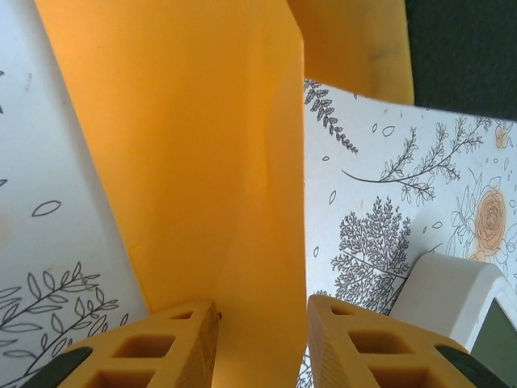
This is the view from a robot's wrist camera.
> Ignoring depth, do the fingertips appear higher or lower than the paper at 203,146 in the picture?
lower
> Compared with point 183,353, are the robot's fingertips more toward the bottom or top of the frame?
top
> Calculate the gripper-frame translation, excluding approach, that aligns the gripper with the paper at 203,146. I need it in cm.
left 1.6; up 4.6
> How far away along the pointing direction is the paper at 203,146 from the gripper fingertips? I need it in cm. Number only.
1.4
